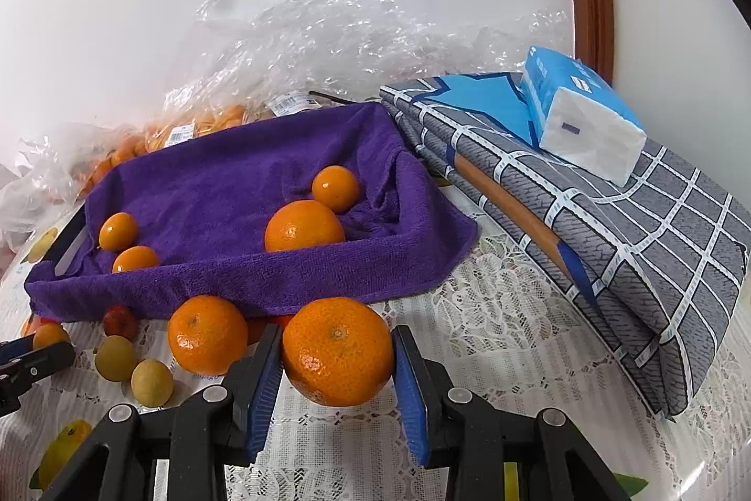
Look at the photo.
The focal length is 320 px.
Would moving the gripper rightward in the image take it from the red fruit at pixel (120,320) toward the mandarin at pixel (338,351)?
yes

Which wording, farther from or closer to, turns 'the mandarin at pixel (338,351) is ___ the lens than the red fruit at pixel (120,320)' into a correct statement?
closer to

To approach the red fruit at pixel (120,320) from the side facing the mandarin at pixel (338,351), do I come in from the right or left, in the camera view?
right

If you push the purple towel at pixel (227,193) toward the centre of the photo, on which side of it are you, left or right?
left

